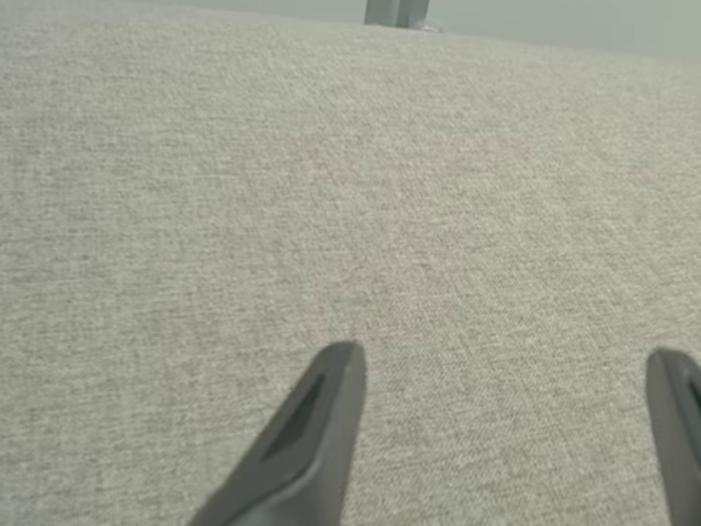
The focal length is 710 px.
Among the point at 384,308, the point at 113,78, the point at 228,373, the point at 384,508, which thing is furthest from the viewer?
the point at 113,78

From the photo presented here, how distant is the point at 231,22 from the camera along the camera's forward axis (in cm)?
31.6

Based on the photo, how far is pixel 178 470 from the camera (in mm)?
136

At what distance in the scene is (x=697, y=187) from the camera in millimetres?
255

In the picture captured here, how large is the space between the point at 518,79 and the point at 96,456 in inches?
9.68

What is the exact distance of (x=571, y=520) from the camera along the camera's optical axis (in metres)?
0.136

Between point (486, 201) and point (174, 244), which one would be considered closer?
point (174, 244)

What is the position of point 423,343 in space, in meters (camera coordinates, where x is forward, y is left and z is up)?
(0.168, -0.018, -0.020)

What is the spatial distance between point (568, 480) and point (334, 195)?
108 millimetres

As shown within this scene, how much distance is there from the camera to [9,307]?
161 mm

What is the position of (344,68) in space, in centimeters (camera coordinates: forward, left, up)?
(29.0, 0.1, 7.7)

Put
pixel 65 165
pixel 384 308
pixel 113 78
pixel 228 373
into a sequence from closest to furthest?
pixel 228 373
pixel 384 308
pixel 65 165
pixel 113 78

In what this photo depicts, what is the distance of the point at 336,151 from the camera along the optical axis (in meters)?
0.231

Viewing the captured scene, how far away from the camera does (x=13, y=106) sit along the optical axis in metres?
0.223

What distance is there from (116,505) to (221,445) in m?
0.021

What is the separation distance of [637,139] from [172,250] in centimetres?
19.5

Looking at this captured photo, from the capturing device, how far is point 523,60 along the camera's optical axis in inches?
13.35

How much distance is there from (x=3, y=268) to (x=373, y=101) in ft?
0.468

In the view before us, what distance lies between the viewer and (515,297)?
18.6cm

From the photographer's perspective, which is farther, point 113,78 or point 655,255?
point 113,78

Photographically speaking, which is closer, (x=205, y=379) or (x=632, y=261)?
(x=205, y=379)

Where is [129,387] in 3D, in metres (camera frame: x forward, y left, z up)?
(0.149, 0.044, -0.026)

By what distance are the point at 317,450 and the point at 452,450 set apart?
73 millimetres
